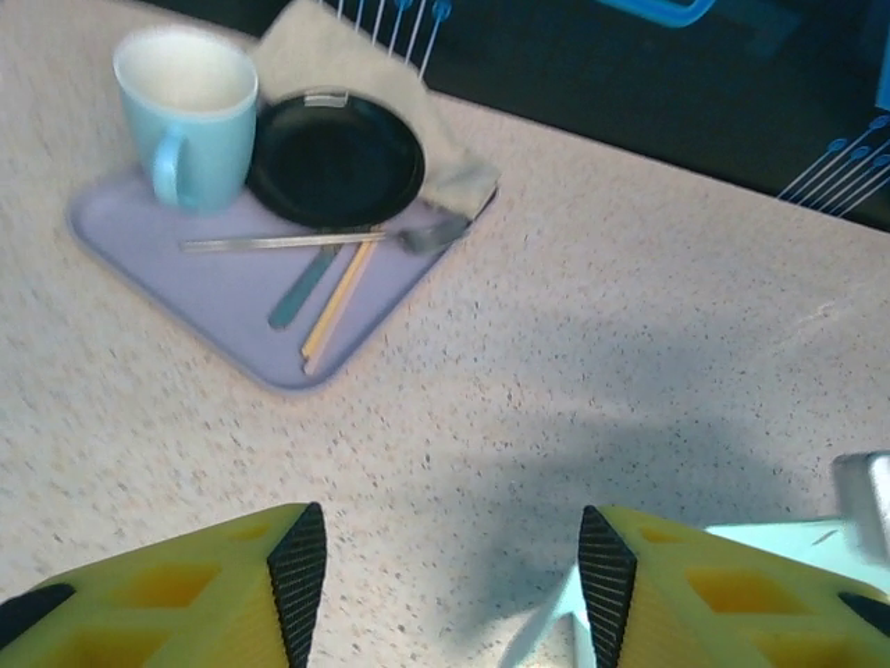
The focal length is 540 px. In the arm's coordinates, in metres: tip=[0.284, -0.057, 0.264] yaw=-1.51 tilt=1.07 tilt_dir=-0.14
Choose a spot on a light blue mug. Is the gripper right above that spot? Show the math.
Light blue mug: at (189, 86)
Going straight down, the gripper lands at: (295, 628)
Offset right in the image ≈ -0.127 m
Offset up in the image ≈ 0.308 m
Image right, in the arm's axes = (cos(yaw), sin(yaw)) = (cos(-1.51), sin(-1.51)) = (0.061, -0.998)
Image up, in the arm's axes = (-sin(yaw), cos(yaw)) = (0.998, 0.061)
Move = offset right × image right + offset up × image up = -0.127 × (0.061, -0.998) + 0.308 × (0.998, 0.061) = (0.300, 0.146) m
Goal = tip + move = (0.284, -0.057) + (0.300, 0.146) = (0.584, 0.089) m
Length of the move = √(0.300² + 0.146²) = 0.334 m
Lined up (within 0.02 m)? 0.334 ≥ 0.02, so no
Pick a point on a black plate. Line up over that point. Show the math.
Black plate: at (338, 166)
Going straight down, the gripper lands at: (295, 628)
Offset right in the image ≈ -0.019 m (measured parallel to the ground, though from here the point appears right of the landing spot)
Offset up in the image ≈ 0.341 m
Image right, in the arm's axes = (cos(yaw), sin(yaw)) = (cos(-1.51), sin(-1.51)) = (0.061, -0.998)
Image up, in the arm's axes = (-sin(yaw), cos(yaw)) = (0.998, 0.061)
Move = offset right × image right + offset up × image up = -0.019 × (0.061, -0.998) + 0.341 × (0.998, 0.061) = (0.339, 0.040) m
Goal = tip + move = (0.284, -0.057) + (0.339, 0.040) = (0.623, -0.017) m
Length of the move = √(0.339² + 0.040²) = 0.341 m
Lined up before moving (within 0.02 m)? 0.341 ≥ 0.02, so no
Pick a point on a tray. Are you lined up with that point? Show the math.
Tray: at (220, 295)
Going straight down, the gripper lands at: (295, 628)
Offset right in the image ≈ -0.084 m
Offset up in the image ≈ 0.204 m
Image right, in the arm's axes = (cos(yaw), sin(yaw)) = (cos(-1.51), sin(-1.51)) = (0.061, -0.998)
Image up, in the arm's axes = (-sin(yaw), cos(yaw)) = (0.998, 0.061)
Move = offset right × image right + offset up × image up = -0.084 × (0.061, -0.998) + 0.204 × (0.998, 0.061) = (0.198, 0.096) m
Goal = tip + move = (0.284, -0.057) + (0.198, 0.096) = (0.482, 0.039) m
Length of the move = √(0.198² + 0.096²) = 0.220 m
Lined up (within 0.02 m)? 0.220 ≥ 0.02, so no
